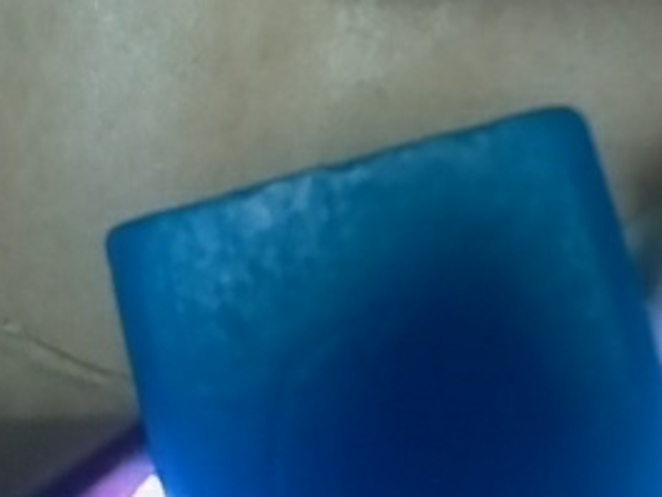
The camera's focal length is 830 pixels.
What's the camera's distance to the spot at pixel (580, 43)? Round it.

6 cm, roughly.

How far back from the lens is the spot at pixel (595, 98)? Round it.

Roughly 6 cm from the viewpoint.

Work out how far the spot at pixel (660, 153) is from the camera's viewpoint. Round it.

I'd say 6 cm.

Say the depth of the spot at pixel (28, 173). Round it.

Looks like 7 cm.

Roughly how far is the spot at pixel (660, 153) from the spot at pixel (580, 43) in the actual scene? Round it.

About 1 cm, straight-line.

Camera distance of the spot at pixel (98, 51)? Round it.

It's roughly 7 cm from the lens.

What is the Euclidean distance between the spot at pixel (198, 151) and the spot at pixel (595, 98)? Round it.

Approximately 3 cm.

